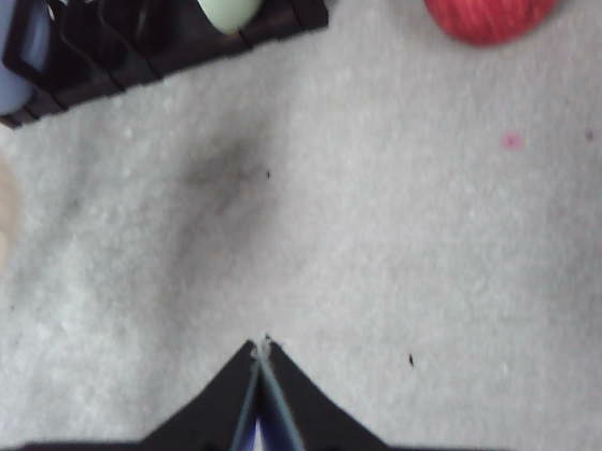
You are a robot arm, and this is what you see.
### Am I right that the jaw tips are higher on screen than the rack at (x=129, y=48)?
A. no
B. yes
A.

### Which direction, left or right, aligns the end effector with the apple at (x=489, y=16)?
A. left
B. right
B.

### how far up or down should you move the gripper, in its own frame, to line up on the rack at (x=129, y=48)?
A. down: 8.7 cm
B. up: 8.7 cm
B.

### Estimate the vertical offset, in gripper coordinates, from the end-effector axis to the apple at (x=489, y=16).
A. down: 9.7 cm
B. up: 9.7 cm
B.

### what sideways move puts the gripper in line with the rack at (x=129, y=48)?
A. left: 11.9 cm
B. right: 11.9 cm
A.

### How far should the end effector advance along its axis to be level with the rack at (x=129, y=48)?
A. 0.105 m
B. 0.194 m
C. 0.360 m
C.

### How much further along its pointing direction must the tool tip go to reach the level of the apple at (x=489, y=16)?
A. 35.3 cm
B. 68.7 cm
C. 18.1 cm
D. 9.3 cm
C.

